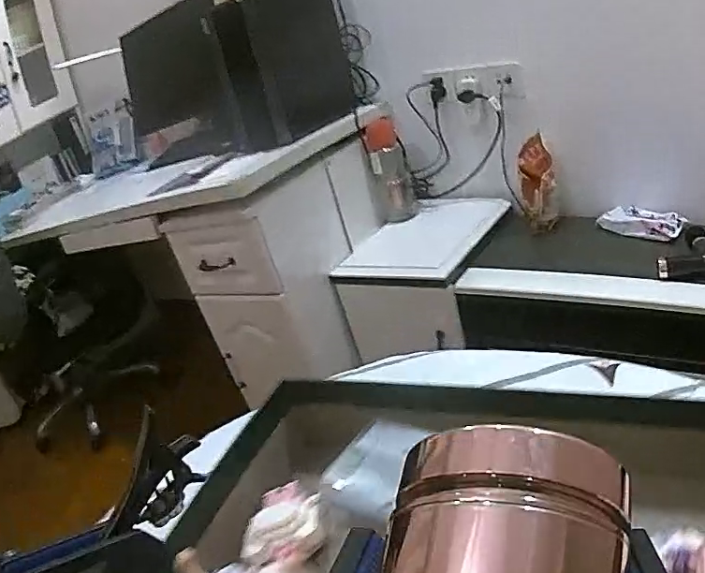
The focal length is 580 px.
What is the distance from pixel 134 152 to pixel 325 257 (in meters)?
1.169

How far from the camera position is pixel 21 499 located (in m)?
1.700

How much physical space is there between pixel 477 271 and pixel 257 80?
2.118 ft

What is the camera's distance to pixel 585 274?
106.1cm

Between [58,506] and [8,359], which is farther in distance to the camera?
[8,359]

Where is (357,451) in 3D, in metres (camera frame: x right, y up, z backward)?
(0.001, -0.090, -0.309)

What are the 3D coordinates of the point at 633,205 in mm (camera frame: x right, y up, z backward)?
(633, 208, -1221)

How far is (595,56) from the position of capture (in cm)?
111.4

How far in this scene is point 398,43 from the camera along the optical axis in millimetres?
1359

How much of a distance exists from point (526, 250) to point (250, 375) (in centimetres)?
73.0

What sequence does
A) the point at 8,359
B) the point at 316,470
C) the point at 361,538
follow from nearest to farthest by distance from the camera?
the point at 361,538 → the point at 316,470 → the point at 8,359

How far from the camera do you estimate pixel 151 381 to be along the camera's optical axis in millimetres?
2049

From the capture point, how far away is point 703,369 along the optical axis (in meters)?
0.909

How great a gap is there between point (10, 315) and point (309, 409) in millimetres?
1501

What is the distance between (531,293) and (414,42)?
704 mm

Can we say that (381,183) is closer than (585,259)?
No

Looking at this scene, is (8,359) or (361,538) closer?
(361,538)

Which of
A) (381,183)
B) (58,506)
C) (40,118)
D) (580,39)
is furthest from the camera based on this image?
(40,118)

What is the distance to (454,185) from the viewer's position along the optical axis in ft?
4.808

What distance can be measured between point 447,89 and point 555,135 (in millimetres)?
285

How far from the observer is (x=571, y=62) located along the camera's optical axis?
3.775ft

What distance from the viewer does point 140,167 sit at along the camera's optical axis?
6.218 ft

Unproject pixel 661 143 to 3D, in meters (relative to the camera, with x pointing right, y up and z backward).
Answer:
(0.651, 0.343, -1.120)
